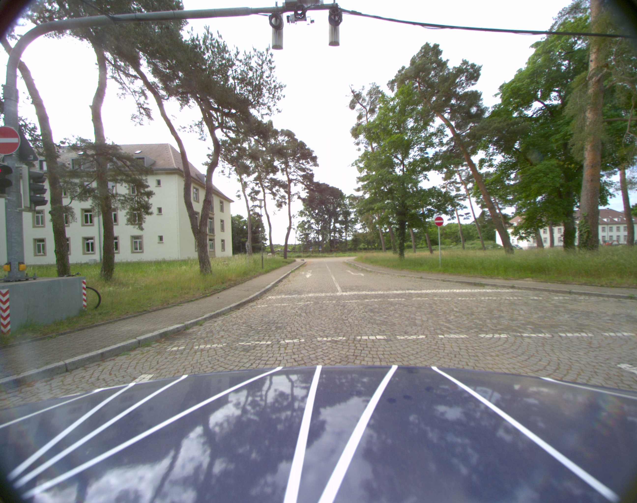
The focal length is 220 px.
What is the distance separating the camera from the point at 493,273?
10.6m

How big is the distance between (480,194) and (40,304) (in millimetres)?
25702

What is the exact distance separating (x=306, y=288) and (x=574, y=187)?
1945 cm

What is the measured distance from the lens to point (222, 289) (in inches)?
367

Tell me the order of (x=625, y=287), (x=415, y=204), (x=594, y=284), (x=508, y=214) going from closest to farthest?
1. (x=625, y=287)
2. (x=594, y=284)
3. (x=415, y=204)
4. (x=508, y=214)

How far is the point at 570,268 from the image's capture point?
8878mm

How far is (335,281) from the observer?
41.4 ft

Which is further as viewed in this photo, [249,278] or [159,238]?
[159,238]

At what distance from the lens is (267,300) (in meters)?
8.37

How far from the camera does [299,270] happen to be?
20835 mm

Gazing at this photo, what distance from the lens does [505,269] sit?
407 inches

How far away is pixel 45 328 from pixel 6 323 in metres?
0.65

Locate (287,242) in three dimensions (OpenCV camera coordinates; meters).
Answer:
(-4.88, -1.77, 34.13)

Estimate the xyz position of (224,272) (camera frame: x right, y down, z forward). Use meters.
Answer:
(-4.73, 0.94, 11.14)

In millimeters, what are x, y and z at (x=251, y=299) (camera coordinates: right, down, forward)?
(-2523, 1663, 8276)

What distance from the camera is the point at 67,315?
502 centimetres

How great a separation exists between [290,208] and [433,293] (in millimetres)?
27494

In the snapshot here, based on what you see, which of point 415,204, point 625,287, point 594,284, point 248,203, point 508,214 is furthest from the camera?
point 508,214

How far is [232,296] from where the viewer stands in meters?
8.71

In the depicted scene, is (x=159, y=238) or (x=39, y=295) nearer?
(x=39, y=295)

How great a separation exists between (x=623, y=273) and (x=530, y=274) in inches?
93.7

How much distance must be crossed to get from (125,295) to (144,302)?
1874 mm

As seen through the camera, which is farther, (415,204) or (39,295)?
(415,204)
